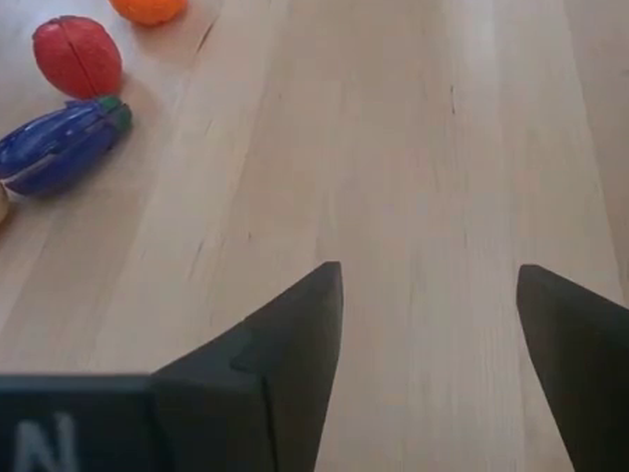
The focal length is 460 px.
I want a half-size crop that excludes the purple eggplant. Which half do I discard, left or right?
left
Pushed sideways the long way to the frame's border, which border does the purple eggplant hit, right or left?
right
